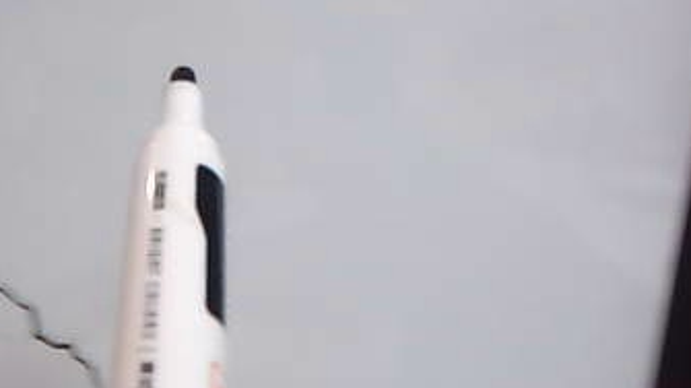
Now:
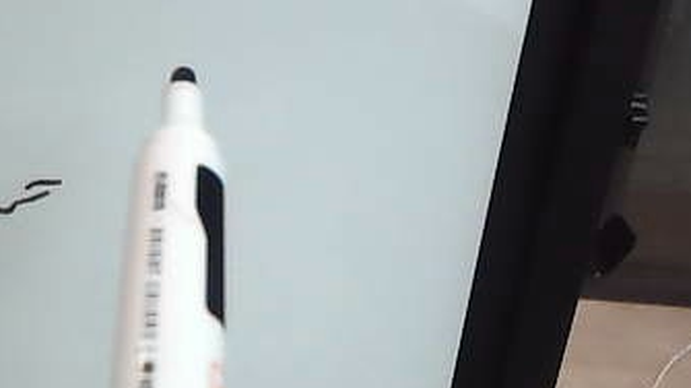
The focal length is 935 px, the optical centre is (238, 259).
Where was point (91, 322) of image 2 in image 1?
out of view
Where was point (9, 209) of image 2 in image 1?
out of view
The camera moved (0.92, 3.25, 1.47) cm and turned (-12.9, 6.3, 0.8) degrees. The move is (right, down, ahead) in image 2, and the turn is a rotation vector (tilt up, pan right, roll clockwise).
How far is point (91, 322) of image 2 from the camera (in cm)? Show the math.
Match in image 1: out of view, so can't triangulate
Depth ≈ 37.6 cm
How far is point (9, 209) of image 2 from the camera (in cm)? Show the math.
Match in image 1: out of view, so can't triangulate
Depth ≈ 35.4 cm
